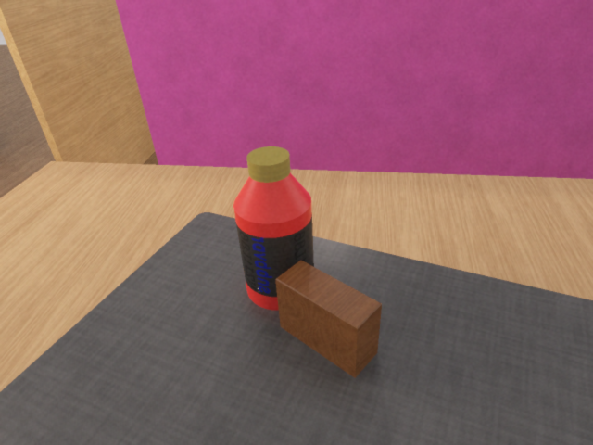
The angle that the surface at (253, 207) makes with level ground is 56 degrees.
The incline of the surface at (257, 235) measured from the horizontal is 89 degrees.
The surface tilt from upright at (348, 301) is 90 degrees.
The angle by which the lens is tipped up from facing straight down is 55 degrees.
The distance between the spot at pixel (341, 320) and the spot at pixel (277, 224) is 3.1 in.
